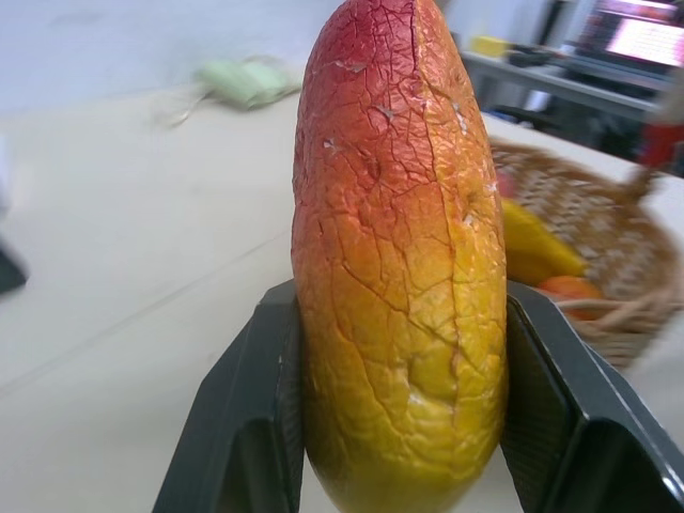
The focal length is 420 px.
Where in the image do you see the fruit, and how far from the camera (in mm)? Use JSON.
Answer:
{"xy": [401, 257], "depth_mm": 64}

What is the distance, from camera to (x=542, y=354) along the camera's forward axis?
0.211 ft

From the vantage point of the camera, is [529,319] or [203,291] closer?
[529,319]

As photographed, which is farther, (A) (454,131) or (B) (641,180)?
(B) (641,180)

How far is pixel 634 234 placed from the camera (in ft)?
0.90

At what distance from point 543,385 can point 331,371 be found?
31 millimetres

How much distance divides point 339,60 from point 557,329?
6.4 centimetres

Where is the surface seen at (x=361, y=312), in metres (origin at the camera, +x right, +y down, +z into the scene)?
(0.003, 0.008, 0.064)

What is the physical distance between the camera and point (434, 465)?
2.38 inches

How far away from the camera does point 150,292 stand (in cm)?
29.9

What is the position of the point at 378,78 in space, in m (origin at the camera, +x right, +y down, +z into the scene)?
(0.007, -0.033, 0.078)

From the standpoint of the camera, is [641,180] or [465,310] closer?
[465,310]

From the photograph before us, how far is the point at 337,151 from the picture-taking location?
0.07 m

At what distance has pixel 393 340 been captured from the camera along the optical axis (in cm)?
6.2

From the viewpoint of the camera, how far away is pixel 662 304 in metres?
0.22

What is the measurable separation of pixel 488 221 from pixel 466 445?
0.04 m

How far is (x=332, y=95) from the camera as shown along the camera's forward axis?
0.08 metres
